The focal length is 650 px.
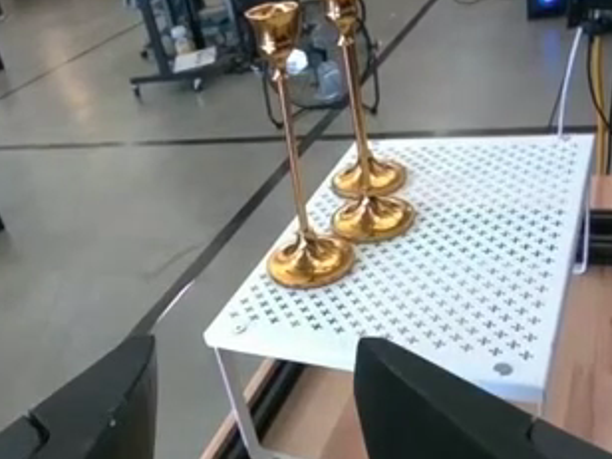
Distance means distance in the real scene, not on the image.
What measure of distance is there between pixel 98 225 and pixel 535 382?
307.4 centimetres

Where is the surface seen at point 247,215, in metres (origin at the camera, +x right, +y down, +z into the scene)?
(-0.280, -0.063, 2.965)

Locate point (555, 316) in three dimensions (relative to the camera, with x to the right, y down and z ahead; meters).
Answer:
(0.150, 0.054, 0.421)

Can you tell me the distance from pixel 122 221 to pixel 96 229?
0.14 metres

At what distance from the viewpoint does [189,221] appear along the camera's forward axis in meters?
3.05

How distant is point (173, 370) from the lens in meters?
2.18

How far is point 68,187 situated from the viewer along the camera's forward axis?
3.66 m

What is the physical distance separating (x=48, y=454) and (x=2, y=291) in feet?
10.35

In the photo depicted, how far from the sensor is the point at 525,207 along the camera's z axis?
535 mm

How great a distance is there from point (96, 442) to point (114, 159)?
4.00 m

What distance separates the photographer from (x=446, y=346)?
1.361 ft

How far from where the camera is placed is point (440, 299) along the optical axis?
45.5cm

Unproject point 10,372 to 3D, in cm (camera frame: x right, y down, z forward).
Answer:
(-114.8, 55.9, 234.2)

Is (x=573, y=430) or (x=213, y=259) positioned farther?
(x=213, y=259)

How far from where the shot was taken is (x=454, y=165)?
619mm

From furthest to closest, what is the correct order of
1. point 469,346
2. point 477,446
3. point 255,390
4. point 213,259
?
point 213,259
point 255,390
point 469,346
point 477,446

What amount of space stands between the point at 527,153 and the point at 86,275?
2553 mm

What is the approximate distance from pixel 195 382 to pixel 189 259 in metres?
0.78

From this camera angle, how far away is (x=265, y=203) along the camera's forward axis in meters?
3.04

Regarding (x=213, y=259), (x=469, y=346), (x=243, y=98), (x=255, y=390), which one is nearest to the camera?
(x=469, y=346)

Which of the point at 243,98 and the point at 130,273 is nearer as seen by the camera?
the point at 130,273

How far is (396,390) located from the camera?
9.1cm

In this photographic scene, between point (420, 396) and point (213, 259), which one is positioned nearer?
point (420, 396)
